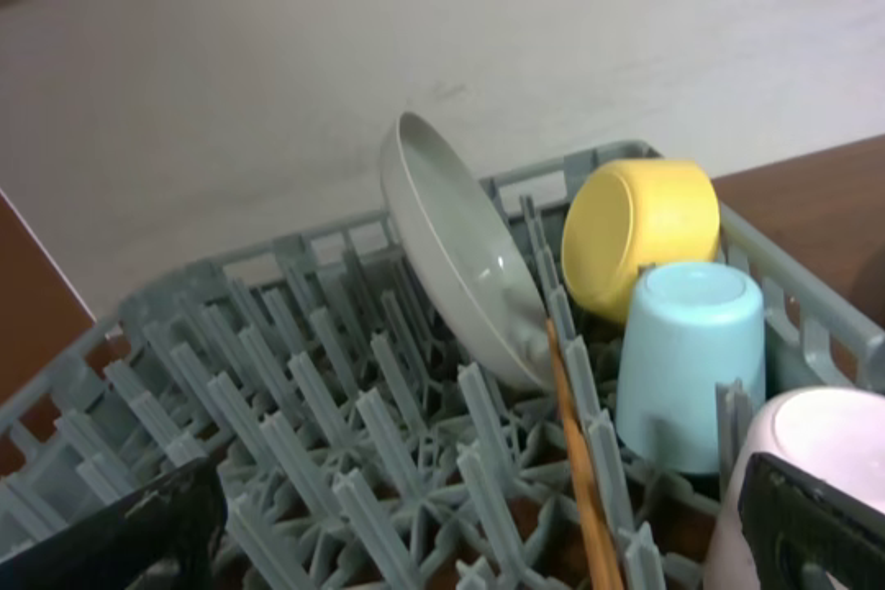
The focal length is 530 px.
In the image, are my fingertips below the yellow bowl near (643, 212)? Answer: Yes
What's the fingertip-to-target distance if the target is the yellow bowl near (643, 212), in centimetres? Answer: Approximately 24.3 cm
